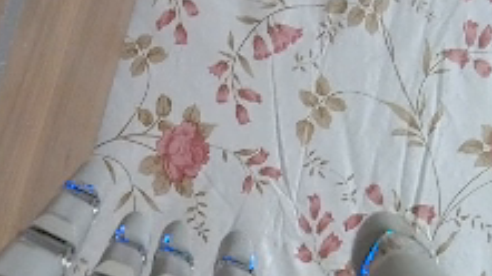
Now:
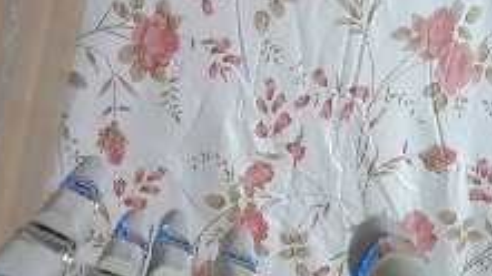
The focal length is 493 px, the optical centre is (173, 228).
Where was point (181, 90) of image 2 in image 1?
[210, 205]
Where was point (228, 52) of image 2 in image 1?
[265, 164]
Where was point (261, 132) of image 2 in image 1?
[305, 256]
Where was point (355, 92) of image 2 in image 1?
[417, 212]
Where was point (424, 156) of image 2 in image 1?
out of view
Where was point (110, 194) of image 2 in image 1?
out of view
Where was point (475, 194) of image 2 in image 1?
out of view
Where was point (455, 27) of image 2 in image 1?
out of view
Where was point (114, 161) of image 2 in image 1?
out of view
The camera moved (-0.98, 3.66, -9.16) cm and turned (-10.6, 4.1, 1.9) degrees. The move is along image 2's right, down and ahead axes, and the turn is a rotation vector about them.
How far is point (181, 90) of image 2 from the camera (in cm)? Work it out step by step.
In image 1: (210, 205)
Lens distortion: small, but non-square pixels can throw off triangulation
Depth ≈ 58.0 cm
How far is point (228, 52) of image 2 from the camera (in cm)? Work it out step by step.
In image 1: (265, 164)
Lens distortion: small, but non-square pixels can throw off triangulation
Depth ≈ 58.0 cm
